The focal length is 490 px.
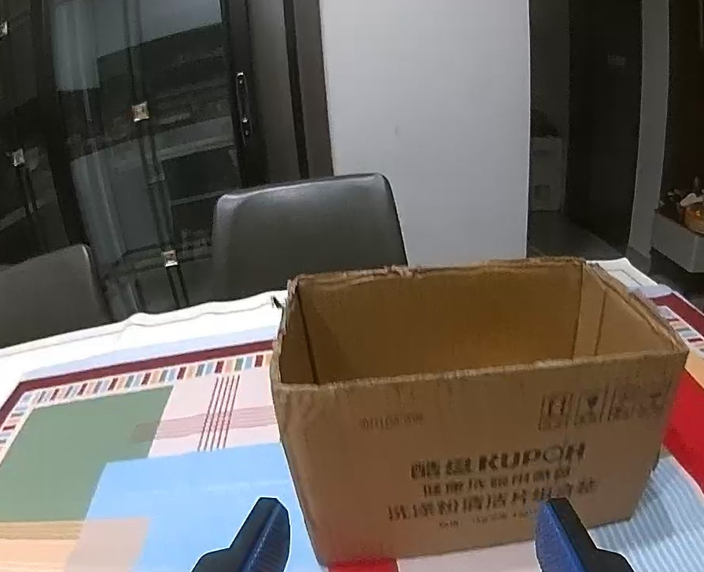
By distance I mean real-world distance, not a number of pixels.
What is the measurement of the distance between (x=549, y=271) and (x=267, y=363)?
1.079 feet

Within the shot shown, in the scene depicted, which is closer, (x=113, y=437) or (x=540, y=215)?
(x=113, y=437)

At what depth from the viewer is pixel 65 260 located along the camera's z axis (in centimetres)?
79.5

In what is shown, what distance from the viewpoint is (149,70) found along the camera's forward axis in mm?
1324

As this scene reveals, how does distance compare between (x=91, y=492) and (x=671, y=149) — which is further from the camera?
(x=671, y=149)

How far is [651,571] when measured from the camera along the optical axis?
0.236 metres

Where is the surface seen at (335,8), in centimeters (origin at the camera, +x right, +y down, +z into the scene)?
(-6.8, -78.0, 119.4)

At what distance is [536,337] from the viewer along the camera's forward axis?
1.225 feet

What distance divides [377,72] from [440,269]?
1.093m

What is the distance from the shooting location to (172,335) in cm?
64.8

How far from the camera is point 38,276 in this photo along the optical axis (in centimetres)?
78.5

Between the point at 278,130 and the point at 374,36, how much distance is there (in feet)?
1.303

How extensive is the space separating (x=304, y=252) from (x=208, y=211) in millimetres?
722

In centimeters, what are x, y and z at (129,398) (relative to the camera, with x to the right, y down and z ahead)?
(-26.4, 11.9, 51.5)

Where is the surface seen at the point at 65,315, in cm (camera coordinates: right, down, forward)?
(-52.9, 2.9, 78.3)

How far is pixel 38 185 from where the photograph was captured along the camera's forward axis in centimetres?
145.5

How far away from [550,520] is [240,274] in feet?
2.964

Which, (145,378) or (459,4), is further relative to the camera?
(459,4)

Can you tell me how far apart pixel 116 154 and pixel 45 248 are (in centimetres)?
47.4

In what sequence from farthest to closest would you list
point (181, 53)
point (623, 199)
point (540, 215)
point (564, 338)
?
point (540, 215)
point (623, 199)
point (181, 53)
point (564, 338)

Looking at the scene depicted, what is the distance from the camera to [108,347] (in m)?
0.644

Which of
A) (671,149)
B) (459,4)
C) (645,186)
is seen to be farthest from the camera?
(645,186)

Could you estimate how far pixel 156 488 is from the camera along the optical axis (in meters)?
0.374
